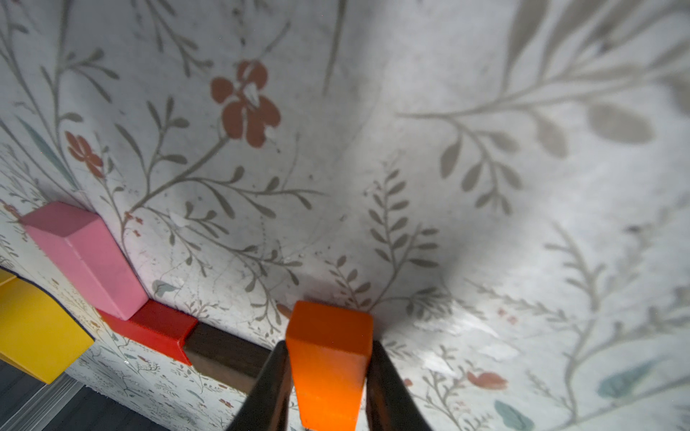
**Question:** So how much further back is pixel [64, 342] than pixel [553, 298], then?
**Answer:** 0.172 meters

**Question:** How much is the distance from the long orange block seen at [328, 335] to pixel [534, 119]?
**Answer:** 0.078 meters

**Question:** How far is the long orange block seen at [328, 335] from me, looking through this camera?
**Answer:** 0.083 meters

